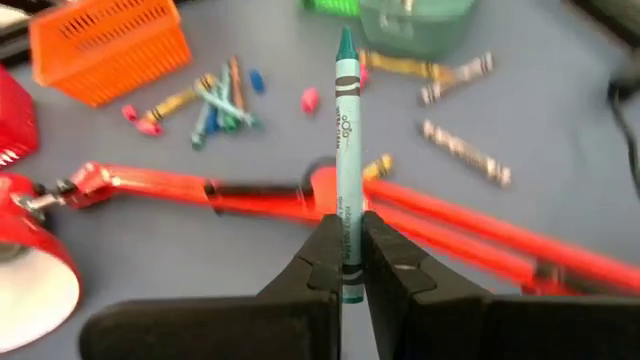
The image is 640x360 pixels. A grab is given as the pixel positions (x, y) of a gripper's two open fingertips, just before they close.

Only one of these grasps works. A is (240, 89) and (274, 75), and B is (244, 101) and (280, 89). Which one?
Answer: A

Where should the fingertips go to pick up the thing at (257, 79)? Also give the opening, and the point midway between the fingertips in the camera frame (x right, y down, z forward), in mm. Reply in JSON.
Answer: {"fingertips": [[243, 90], [272, 78]], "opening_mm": 33, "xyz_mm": [-63, -98, 340]}

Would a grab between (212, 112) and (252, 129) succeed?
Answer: No

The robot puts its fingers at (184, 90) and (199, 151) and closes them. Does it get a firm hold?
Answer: Yes

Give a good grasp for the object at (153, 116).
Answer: [[192, 117], [256, 106]]

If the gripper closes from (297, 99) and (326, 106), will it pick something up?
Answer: Yes

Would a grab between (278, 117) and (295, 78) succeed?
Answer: No

